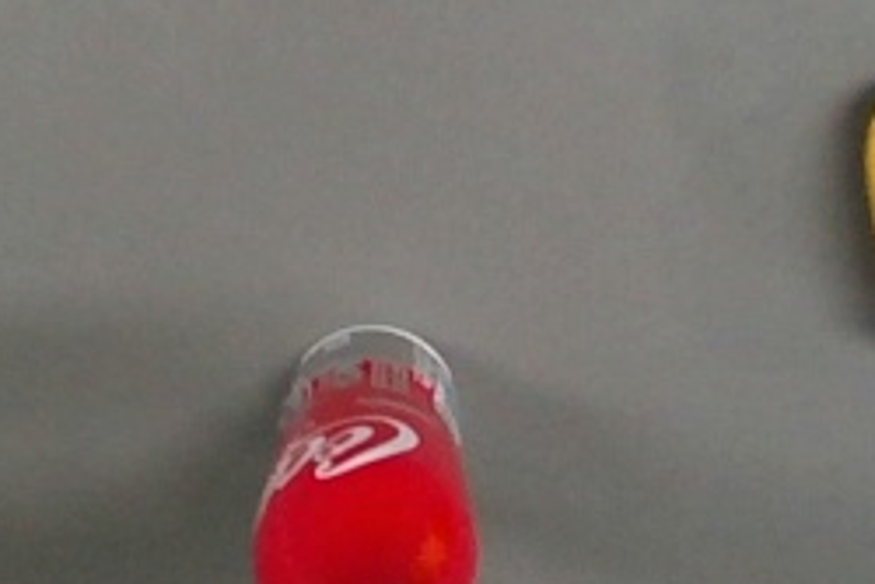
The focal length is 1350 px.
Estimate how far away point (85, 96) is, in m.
0.404
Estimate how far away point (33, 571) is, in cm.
43.4
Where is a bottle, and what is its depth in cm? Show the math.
Location: (365, 536)
Edges: (257, 570), (474, 570)
Apparent size = 474 - 257 = 217 px
Physical size ≈ 4.6 cm
Depth = focal length × physical size / apparent size = 1350 × 4.6 / 217 = 28.6 cm
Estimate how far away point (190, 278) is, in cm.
41.5
